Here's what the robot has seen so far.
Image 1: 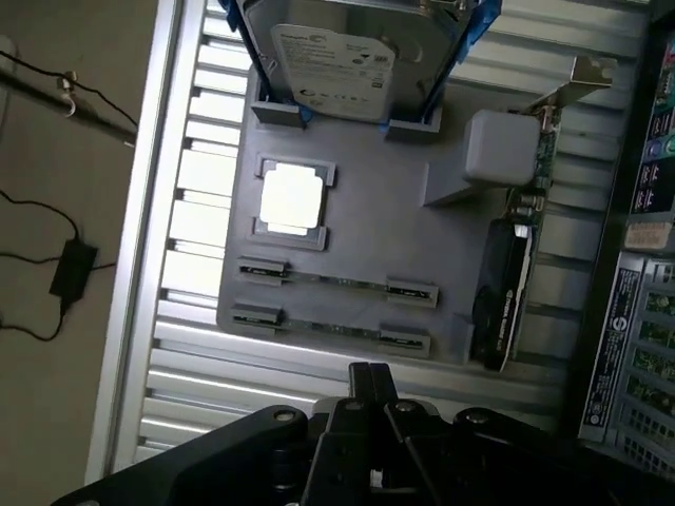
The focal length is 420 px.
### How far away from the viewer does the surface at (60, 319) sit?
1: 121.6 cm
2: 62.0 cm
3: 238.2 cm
1

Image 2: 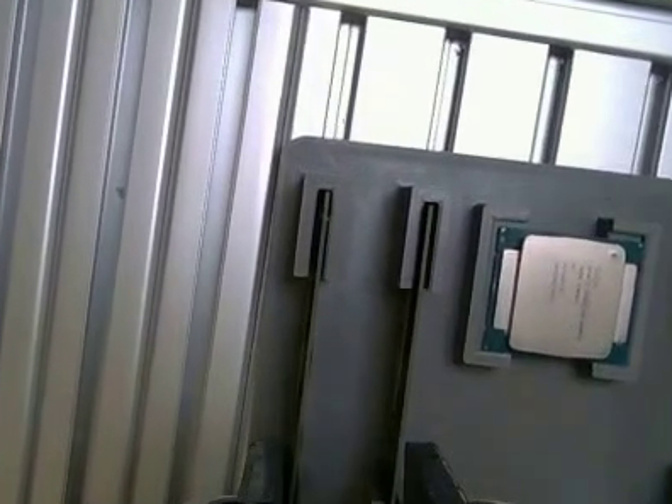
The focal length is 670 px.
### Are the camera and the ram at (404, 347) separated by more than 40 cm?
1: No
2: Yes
1

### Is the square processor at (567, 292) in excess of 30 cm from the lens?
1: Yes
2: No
2

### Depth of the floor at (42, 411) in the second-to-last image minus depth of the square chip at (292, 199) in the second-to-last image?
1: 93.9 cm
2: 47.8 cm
1

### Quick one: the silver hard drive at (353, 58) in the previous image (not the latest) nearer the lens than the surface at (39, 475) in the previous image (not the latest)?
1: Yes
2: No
1

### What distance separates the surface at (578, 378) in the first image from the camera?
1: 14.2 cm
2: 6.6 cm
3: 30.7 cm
3

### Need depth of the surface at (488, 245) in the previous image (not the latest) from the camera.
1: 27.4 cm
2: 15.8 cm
1

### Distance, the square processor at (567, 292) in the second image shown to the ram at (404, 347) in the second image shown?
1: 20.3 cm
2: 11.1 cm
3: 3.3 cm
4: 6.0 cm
4

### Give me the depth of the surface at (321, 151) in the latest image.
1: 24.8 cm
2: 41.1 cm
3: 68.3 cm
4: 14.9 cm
1

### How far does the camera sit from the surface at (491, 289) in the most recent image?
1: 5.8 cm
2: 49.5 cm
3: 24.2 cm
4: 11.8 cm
3

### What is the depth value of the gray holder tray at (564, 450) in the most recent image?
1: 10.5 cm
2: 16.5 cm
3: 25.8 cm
3

